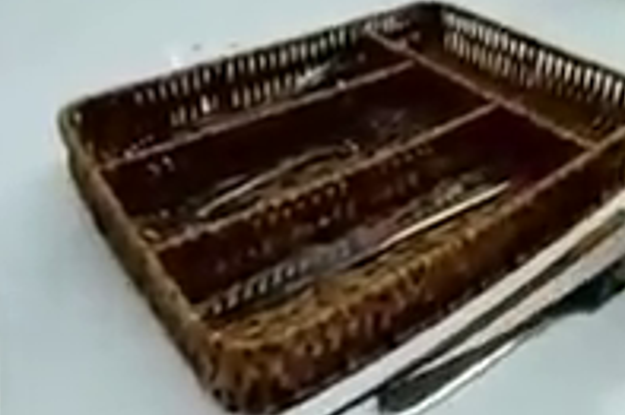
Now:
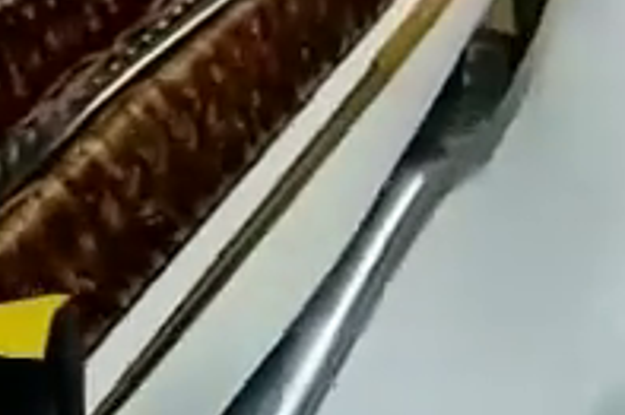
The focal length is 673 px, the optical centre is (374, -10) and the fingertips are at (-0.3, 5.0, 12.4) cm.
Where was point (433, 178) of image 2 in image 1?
[581, 319]
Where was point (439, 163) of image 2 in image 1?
[586, 304]
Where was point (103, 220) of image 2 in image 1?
[394, 299]
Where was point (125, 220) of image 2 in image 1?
[407, 302]
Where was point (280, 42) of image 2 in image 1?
[518, 232]
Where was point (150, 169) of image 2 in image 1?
[427, 280]
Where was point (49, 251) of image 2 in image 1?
[361, 308]
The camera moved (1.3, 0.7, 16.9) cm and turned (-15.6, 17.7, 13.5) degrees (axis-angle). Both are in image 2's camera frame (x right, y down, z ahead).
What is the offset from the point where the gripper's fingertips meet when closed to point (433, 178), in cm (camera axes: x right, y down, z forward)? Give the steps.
Same point in image 1: (581, 319)
Lens distortion: too large to triangulate
Depth ≈ 19.7 cm
Right of the camera = (x - centre x) * depth / focal length = (433 - 374) * 19.7 / 673 = 1.7 cm
Down from the camera = (y - centre y) * depth / focal length = (178 - (-10)) * 19.7 / 673 = 5.5 cm
From the fingertips = (right, down, depth) - fingertips = (1.7, 5.5, 19.7) - (-0.3, 5.0, 12.4) = (2.0, 0.5, 7.3) cm
Between the fingers? no
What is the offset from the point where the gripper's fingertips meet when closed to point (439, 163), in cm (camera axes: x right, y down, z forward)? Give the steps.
Same point in image 1: (586, 304)
Lens distortion: too large to triangulate
Depth ≈ 20.1 cm
Right of the camera = (x - centre x) * depth / focal length = (439 - 374) * 20.1 / 673 = 1.9 cm
Down from the camera = (y - centre y) * depth / focal length = (163 - (-10)) * 20.1 / 673 = 5.2 cm
From the fingertips = (right, down, depth) - fingertips = (1.9, 5.2, 20.1) - (-0.3, 5.0, 12.4) = (2.2, 0.2, 7.7) cm
Between the fingers? no
